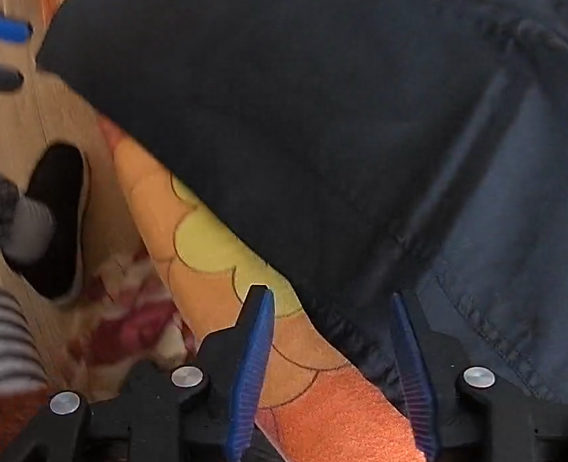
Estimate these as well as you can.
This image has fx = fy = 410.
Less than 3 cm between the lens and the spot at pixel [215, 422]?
No
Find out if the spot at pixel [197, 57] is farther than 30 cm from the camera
No
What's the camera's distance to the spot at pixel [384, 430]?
13.6 cm
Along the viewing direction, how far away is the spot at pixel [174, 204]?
17.2 cm
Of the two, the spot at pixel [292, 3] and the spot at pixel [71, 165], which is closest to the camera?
The spot at pixel [292, 3]
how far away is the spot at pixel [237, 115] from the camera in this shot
18.8 cm
